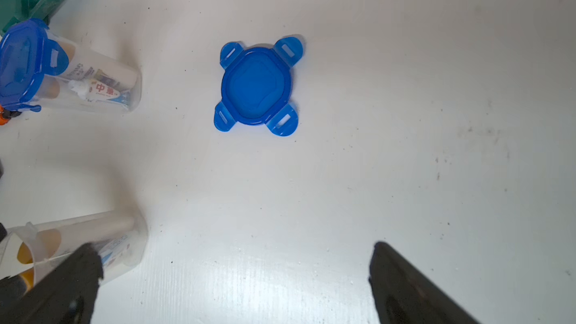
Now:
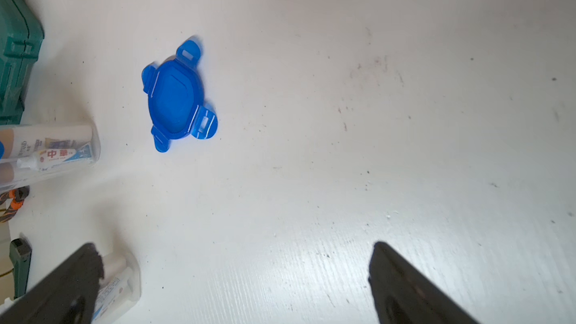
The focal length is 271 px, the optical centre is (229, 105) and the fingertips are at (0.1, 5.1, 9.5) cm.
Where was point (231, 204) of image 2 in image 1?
[286, 206]
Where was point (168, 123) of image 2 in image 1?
[240, 106]
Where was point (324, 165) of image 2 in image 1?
[403, 203]
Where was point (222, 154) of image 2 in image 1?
[292, 156]
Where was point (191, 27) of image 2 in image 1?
[295, 26]
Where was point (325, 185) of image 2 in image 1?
[398, 221]
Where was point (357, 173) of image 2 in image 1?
[436, 220]
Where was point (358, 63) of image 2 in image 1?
[469, 126]
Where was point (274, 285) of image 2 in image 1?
[310, 295]
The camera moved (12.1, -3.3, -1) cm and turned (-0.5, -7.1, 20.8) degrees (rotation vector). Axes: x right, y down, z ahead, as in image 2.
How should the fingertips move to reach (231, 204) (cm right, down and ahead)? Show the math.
In image 1: (286, 206)
Lens distortion: small
With the camera's turn undone = (286, 206) rotated by (0.5, 7.1, -20.8) degrees = (355, 174)
Disparity in x = 355 - 231 = 124 px
Pixels from centre = 355 - 229 = 126 px
Depth = (focal length · move right - pixels from centre · move ahead) / disparity = (271 · 12.1 - 126 · (-1)) / 124 = (3279.1 - (-126)) / 124 = 3405.1 / 124 = 27.5 cm
Right of the camera ≈ 0.1 cm
Down from the camera ≈ 9.4 cm
Offset = (right, down, depth) - fingertips = (0.1, 9.4, 27.5) - (0.1, 5.1, 9.5) = (0.0, 4.3, 18.0) cm
Would closing now pinch that exact spot? no
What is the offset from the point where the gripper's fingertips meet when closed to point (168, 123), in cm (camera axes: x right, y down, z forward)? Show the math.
In image 1: (240, 106)
Lens distortion: small
With the camera's turn undone = (240, 106) rotated by (0.5, 7.1, -20.8) degrees = (272, 94)
Disparity in x = 272 - 168 = 104 px
Pixels from centre = 272 - 229 = 43 px
Depth = (focal length · move right - pixels from centre · move ahead) / disparity = (271 · 12.1 - 43 · (-1)) / 104 = (3279.1 - (-43)) / 104 = 3322.1 / 104 = 31.9 cm
Right of the camera = (x - centre x) · depth / focal length = (168 - 229) · 31.9 / 271 = -7.2 cm
Down from the camera = (y - centre y) · depth / focal length = (123 - 105) · 31.9 / 271 = 2.1 cm
Offset = (right, down, depth) - fingertips = (-7.2, 2.1, 31.9) - (0.1, 5.1, 9.5) = (-7.3, -3.0, 22.4) cm
Would closing now pinch that exact spot? no
